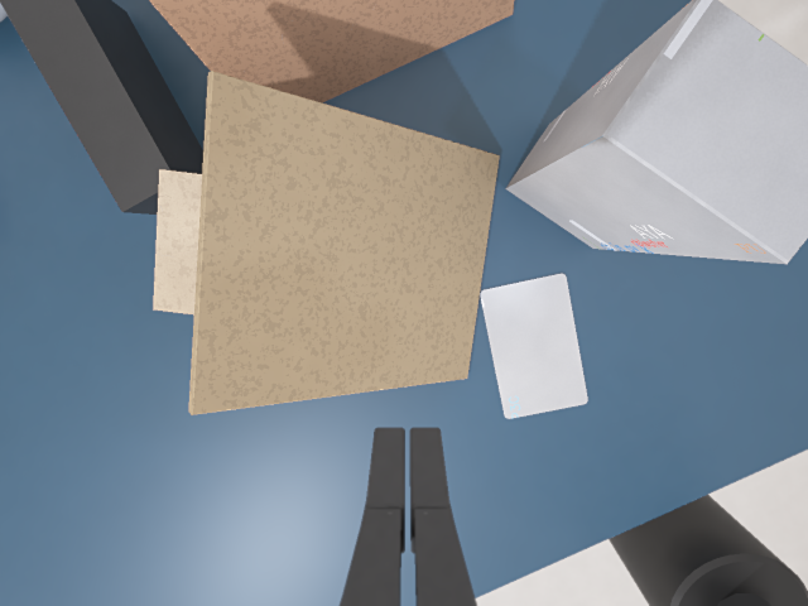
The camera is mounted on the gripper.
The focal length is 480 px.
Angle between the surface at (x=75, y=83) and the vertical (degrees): 90 degrees
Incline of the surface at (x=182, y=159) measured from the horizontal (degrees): 90 degrees
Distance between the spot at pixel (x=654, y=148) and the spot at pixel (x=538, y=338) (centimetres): 18.2 centimeters
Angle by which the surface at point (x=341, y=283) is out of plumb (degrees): 50 degrees
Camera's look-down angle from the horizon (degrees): 82 degrees
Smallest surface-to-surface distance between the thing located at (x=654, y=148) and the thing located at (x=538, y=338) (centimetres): 2.3 centimeters
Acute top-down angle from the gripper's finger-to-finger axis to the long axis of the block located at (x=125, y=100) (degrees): 63 degrees
